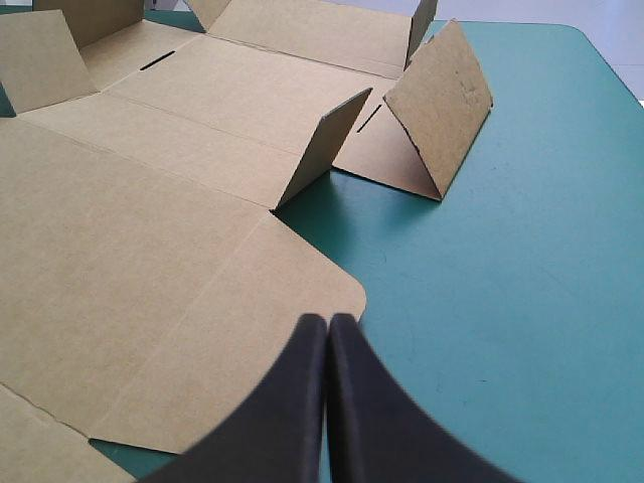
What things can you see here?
An unfolded piece of brown cardboard, a teal surface beneath it, and a dark pointed shape at the bottom edge that is probably part of the gripper.
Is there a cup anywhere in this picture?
No, there isn't.
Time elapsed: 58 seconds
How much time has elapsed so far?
58 seconds
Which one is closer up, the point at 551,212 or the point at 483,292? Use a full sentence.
Of the point at 551,212 and the point at 483,292, the lower depth value goes to the point at 483,292.
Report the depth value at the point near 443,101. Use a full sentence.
The camera is separated from the point near 443,101 by 43.7 centimetres.
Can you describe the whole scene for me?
A large piece of brown cardboard with creases and flaps lies mostly opened out on a smooth teal surface. Some of its flaps stand up at an angle while other parts lie flat. A dark pointed shape, probably part of the gripper, pokes in from the bottom edge.
